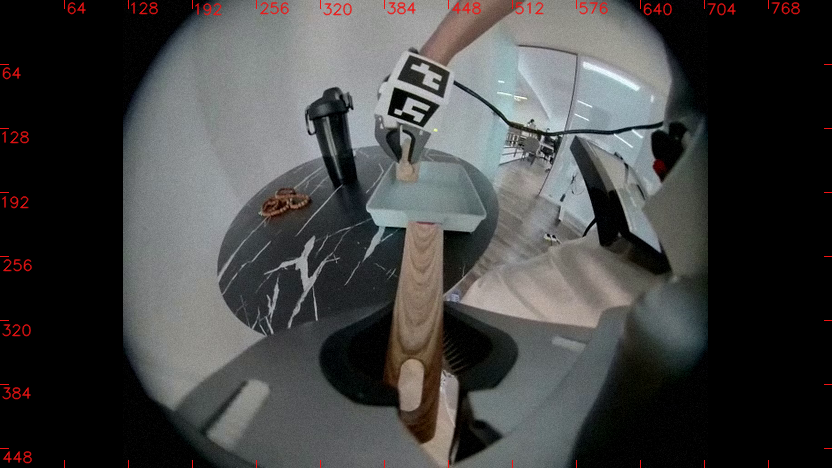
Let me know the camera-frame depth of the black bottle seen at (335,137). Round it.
0.23 metres

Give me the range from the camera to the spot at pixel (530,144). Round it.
2.69 metres

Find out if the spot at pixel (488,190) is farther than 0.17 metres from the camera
Yes

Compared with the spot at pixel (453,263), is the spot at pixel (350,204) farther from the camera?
Yes

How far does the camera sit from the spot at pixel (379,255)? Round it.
0.17 metres

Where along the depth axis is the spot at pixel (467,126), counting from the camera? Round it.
1.28 metres

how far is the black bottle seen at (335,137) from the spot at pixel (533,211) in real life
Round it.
2.05 metres

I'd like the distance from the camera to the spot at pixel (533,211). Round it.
1.43 metres

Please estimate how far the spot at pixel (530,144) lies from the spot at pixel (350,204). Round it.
4.69 metres

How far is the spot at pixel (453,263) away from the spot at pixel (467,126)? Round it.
1.77 metres

